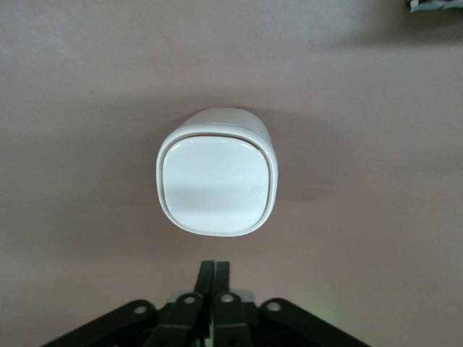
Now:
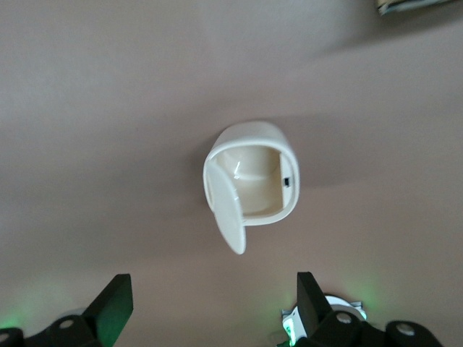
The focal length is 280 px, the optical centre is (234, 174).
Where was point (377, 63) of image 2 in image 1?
[391, 70]
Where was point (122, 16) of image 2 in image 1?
out of view
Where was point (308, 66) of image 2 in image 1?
[312, 56]
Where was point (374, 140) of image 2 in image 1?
[367, 160]
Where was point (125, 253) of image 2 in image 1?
[54, 237]
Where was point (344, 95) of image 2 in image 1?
[346, 100]
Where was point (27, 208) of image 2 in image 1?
out of view
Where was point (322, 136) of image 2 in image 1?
[310, 143]
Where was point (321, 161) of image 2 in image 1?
[304, 172]
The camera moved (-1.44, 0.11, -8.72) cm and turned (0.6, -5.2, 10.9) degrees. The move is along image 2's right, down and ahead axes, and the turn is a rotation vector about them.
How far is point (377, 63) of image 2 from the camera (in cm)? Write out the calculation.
Same point in image 1: (391, 70)
Lens distortion: small
Without the rotation = (391, 70) rotated by (-0.6, 5.2, -10.9) degrees = (401, 36)
Parallax in y = 36 - 63 = -27 px
Pixels from centre = 36 - 174 = -138 px
Depth = (focal length · move down - pixels from centre · move ahead) / parallax = (280 · 0.11 - (-138) · (-8.72)) / (-27) = (30.8 - 1203.36) / (-27) = -1172.56 / (-27) = 43.4 cm
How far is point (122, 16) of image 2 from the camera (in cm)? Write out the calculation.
Same point in image 1: out of view, so can't triangulate
Depth ≈ 44.1 cm
